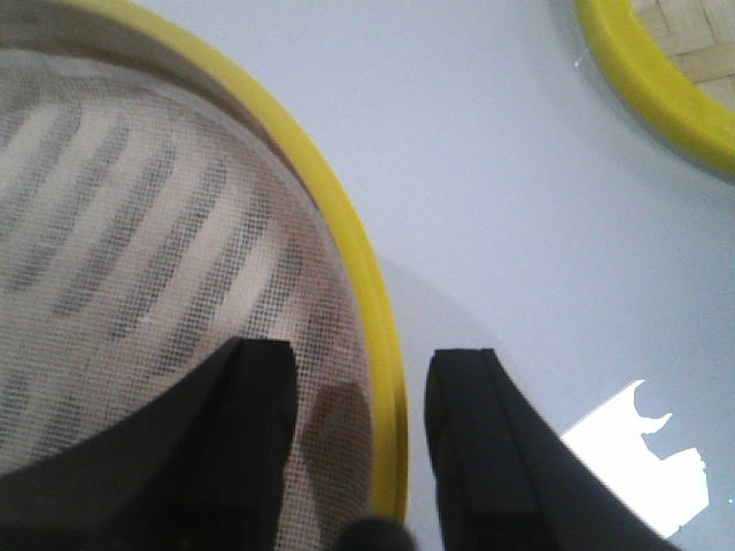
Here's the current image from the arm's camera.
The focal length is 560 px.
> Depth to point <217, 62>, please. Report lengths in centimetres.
I'd say 13.4 cm.
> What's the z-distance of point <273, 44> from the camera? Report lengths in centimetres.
Depth: 27.2 cm.
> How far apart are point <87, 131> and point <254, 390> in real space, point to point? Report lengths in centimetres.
The distance is about 10.9 cm.
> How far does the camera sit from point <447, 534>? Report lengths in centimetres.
Depth: 8.5 cm.
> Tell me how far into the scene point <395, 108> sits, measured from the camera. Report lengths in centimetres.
It's roughly 26.4 cm from the lens.
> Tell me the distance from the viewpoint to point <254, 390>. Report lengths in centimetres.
Approximately 9.6 cm.
